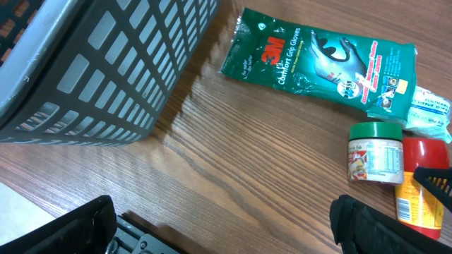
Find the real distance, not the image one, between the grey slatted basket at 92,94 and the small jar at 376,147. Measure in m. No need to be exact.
0.34 m.
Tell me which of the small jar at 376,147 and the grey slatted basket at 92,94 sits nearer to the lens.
The grey slatted basket.
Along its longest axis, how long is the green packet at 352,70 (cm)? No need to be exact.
29 cm.
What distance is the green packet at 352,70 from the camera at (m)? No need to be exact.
0.37 m.
